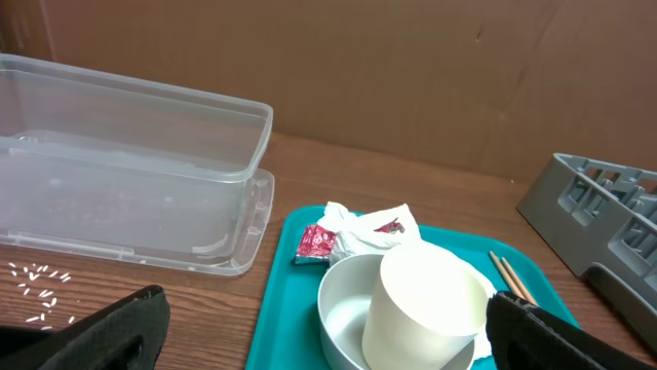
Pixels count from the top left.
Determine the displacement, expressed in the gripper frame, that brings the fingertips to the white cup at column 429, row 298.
Right by 6.3 cm; down by 8.3 cm; forward by 8.6 cm
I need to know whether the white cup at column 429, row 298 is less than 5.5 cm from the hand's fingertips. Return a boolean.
False
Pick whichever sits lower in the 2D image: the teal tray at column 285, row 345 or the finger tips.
The teal tray at column 285, row 345
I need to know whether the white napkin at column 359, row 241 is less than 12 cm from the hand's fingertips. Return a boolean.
False
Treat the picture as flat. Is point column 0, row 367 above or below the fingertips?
Below
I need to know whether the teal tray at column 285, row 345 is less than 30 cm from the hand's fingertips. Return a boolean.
True
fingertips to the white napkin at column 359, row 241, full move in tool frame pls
Right by 3.1 cm; down by 12.6 cm; forward by 20.7 cm
